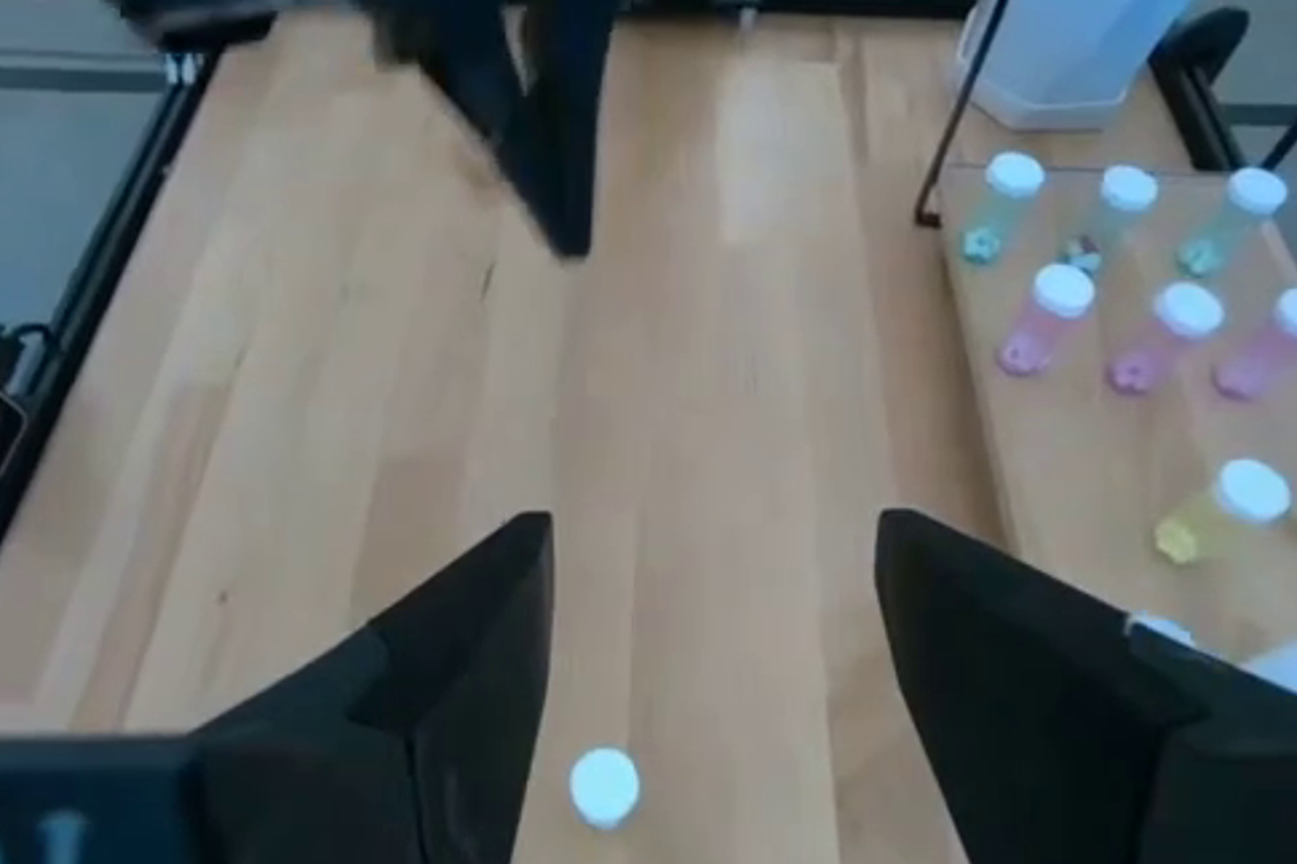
How wide do my fingers need to spread to hold the small whitish cylindrical bottle located at (1242, 501)? A rough figure will do. Answer: 30 millimetres
Depth-wise, the small whitish cylindrical bottle located at (1242, 501) or the white-capped bottle located at (1124, 204): which comes first? Answer: the small whitish cylindrical bottle
The pink medicine bottle located at (1057, 303) is how far from the camera? A rough figure will do. Answer: 404 millimetres
